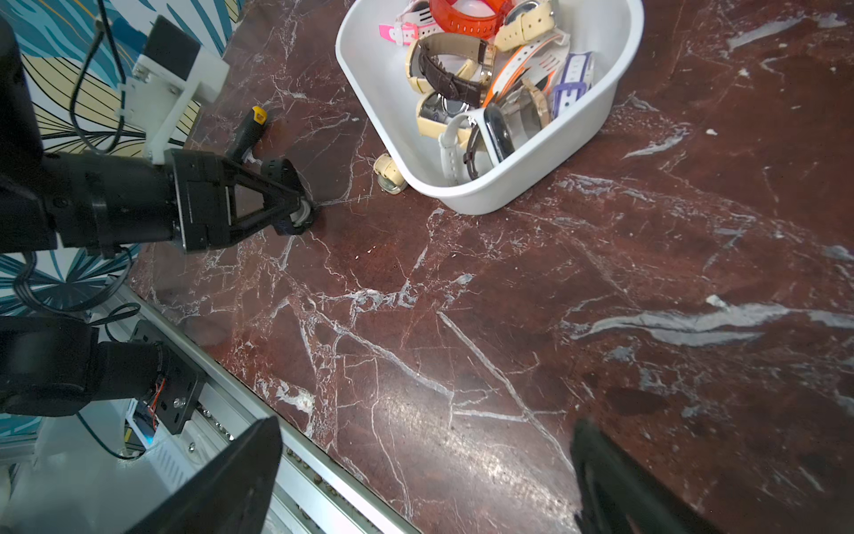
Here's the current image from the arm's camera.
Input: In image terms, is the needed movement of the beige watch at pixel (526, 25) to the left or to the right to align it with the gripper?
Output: Left.
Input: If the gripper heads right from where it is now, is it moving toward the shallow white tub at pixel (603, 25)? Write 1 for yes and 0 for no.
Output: 1
